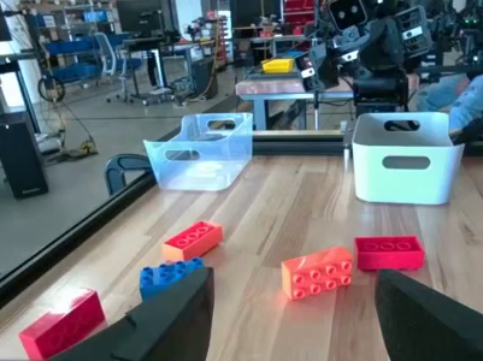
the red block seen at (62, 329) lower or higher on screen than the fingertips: lower
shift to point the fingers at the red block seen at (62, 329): left by 7 inches, down by 5 inches
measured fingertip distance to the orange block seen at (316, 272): 10 inches
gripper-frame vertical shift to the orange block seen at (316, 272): down by 4 inches
